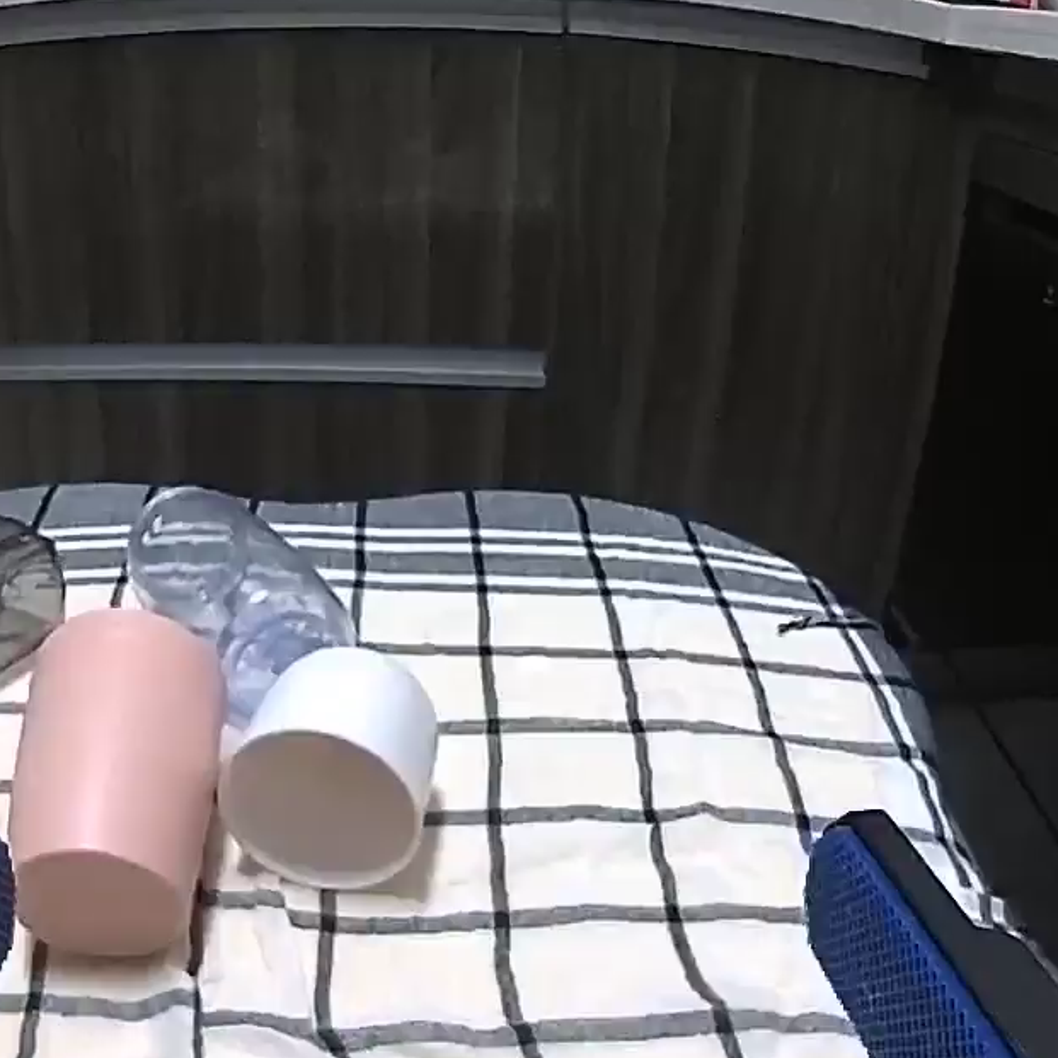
Q: Is it true or false that the white cup at (331, 765) lies on the side of the pink cup at (123, 713) opposite the left?
[A] true [B] false
A: [A]
Q: From which side of the photo should a sideways-moving cover start so that the pink cup at (123, 713) stays visible longer than the white cup at (331, 765), left or right?
[A] left [B] right
A: [B]
